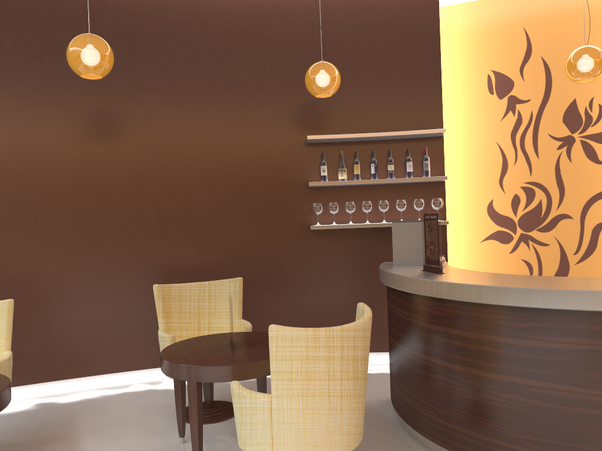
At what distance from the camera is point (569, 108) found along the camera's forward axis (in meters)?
5.42

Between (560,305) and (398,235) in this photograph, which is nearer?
(560,305)

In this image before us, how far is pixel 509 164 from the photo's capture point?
18.5 ft

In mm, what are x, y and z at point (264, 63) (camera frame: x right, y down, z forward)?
(-366, -1615, 5200)

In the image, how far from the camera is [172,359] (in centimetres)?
312

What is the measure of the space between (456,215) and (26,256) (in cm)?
438

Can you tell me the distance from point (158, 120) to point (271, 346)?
3306 mm

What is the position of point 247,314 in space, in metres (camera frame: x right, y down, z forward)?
(-0.53, 0.89, 5.21)

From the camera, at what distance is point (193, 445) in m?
3.00

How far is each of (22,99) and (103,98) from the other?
2.20 feet

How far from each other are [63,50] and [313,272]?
3.12m

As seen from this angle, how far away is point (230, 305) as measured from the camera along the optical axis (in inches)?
133

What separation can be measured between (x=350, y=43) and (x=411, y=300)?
2981mm

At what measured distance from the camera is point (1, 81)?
4.55m

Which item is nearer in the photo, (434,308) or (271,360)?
(271,360)

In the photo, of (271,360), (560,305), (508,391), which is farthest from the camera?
(508,391)

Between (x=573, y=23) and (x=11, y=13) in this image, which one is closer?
(x=11, y=13)

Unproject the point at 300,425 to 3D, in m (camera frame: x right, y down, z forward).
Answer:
(0.00, 0.92, 2.40)

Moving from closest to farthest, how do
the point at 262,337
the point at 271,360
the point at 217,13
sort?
the point at 271,360, the point at 262,337, the point at 217,13

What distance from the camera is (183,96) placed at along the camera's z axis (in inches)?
199

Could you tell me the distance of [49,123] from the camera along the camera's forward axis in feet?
15.4

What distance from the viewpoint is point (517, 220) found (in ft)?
18.5

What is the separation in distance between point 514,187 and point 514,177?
10 cm
